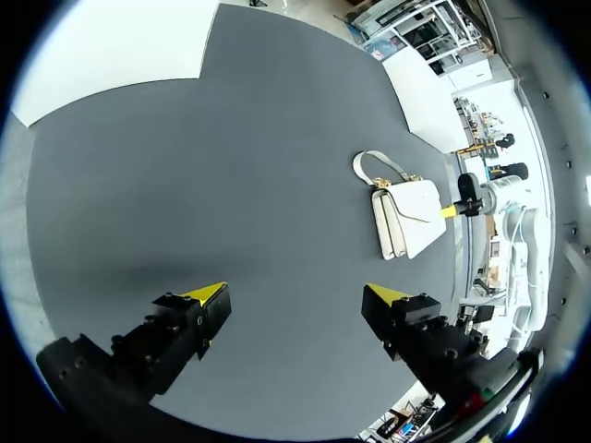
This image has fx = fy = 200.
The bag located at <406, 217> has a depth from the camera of 12.5 inches.
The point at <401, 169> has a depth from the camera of 16.9 inches.
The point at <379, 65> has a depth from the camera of 19.2 inches.
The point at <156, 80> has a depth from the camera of 6.5 inches.
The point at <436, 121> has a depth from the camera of 15.9 inches.
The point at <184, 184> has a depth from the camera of 7.9 inches.
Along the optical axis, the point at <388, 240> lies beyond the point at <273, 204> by 2.8 inches.
